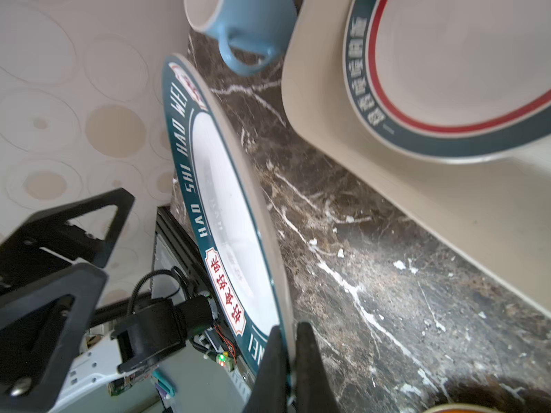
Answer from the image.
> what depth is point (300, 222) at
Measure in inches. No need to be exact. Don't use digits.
twelve inches
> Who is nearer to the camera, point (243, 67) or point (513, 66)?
point (513, 66)
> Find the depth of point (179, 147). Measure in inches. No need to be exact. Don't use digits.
seven inches
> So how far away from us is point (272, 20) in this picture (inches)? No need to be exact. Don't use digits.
ten inches
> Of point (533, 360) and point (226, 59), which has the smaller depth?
point (533, 360)
